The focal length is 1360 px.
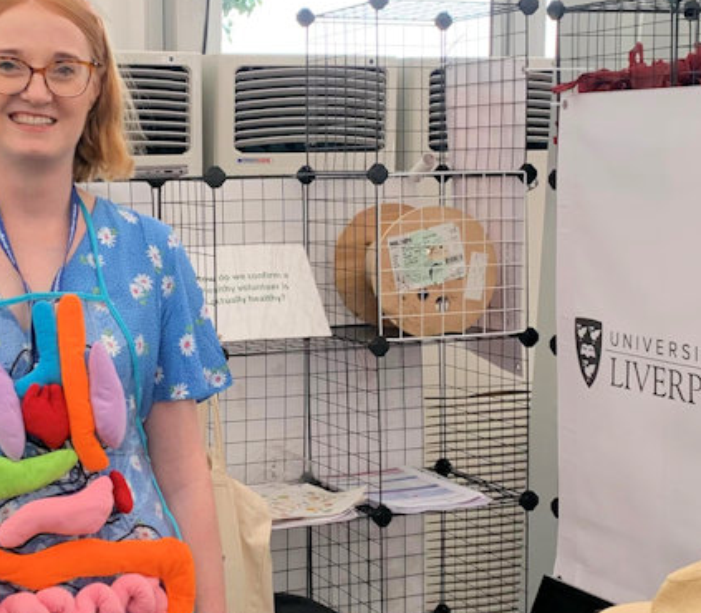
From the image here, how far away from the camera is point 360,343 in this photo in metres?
2.91

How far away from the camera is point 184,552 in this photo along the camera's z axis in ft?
4.87

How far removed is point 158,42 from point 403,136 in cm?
89

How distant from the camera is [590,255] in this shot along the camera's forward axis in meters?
2.54

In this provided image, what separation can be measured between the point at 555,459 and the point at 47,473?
182cm

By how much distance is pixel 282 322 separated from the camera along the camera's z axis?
2.84m

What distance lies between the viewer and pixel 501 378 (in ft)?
11.8

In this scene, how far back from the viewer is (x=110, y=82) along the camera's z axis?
5.22ft

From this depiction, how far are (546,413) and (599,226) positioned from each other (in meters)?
0.65

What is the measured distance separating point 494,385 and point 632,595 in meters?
1.56

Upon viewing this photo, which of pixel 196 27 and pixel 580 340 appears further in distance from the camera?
pixel 196 27

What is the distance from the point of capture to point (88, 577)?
1.42 metres

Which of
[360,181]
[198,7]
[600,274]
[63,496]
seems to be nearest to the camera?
[63,496]

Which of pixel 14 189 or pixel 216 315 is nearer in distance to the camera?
pixel 14 189

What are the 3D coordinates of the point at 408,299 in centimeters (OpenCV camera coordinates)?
(12, -2, 283)

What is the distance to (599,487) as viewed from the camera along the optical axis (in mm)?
2531

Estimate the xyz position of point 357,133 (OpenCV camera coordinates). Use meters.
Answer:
(0.02, -0.45, 3.51)

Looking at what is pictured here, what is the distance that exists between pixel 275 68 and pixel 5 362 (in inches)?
91.5

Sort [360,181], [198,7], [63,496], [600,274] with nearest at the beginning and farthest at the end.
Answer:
[63,496] < [600,274] < [360,181] < [198,7]

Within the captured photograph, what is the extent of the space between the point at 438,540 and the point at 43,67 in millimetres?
2660

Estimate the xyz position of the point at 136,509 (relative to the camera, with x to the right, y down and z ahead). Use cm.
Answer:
(-24, 23, 150)

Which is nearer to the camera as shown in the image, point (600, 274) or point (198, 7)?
point (600, 274)

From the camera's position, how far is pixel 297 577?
3181 mm
